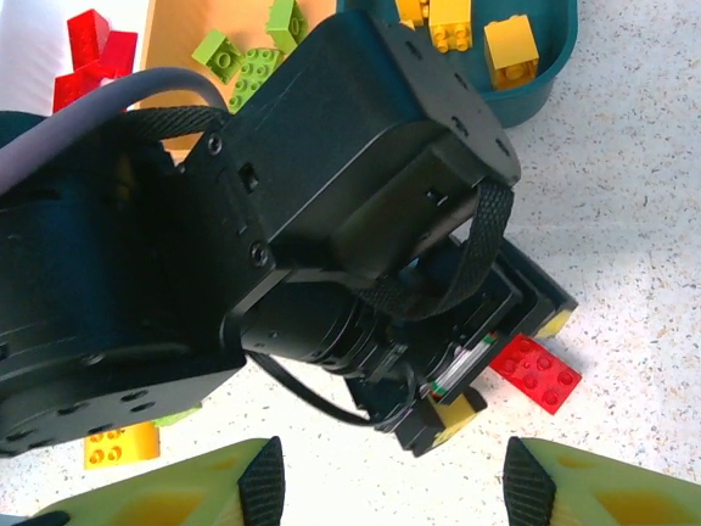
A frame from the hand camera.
Q1. Is the horizontal gap from the yellow-orange lego at (x=510, y=43) to the left edge bigger than half the image width?
A1. yes

Q2. Suppose a tracker confused the two and placed the yellow brick at (x=134, y=443) at the yellow-orange lego at (x=510, y=43)'s location. In the image, is its error toward the right or left?
A2. right

Q3. To push the yellow brick at (x=134, y=443) off the nearer of the photo's left and right edges, which side of it do I poke, left or right?
A3. right

